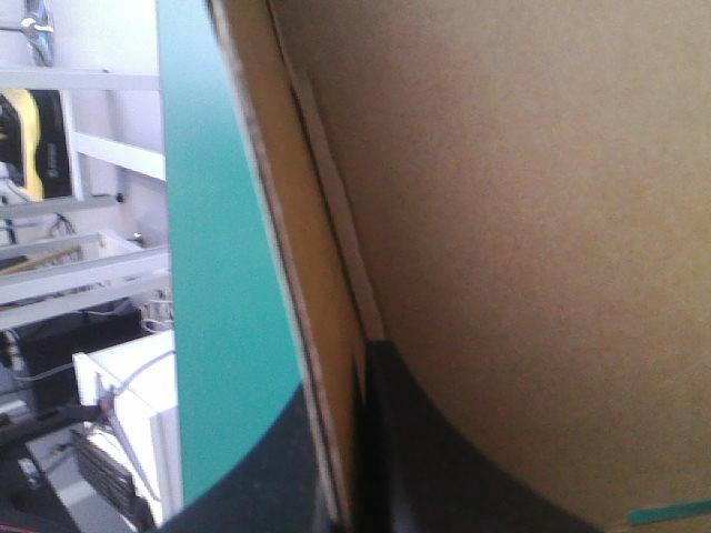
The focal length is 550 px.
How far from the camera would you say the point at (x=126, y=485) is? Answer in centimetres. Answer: I'd say 131.8 cm.
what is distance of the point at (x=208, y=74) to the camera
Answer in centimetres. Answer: Around 40.4 cm.
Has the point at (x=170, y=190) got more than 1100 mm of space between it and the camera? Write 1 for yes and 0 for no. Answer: 0
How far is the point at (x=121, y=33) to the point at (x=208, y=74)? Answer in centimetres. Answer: They're about 171.1 cm apart.
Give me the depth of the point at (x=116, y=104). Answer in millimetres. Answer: About 2021 mm.
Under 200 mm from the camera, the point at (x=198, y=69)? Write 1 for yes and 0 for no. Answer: 0
